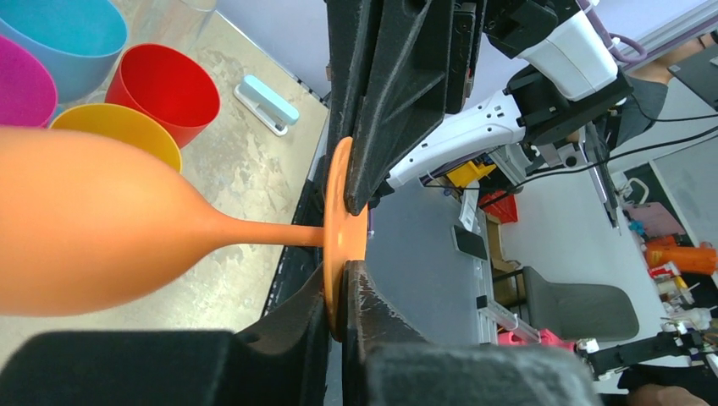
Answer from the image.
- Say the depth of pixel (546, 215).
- 114.6 in
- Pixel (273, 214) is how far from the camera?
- 21.5 in
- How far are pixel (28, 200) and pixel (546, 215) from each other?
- 126.4 in
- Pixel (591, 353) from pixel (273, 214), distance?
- 33.9 in
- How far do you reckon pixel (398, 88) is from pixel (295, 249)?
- 16.7 in
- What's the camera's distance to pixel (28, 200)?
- 4.3 in
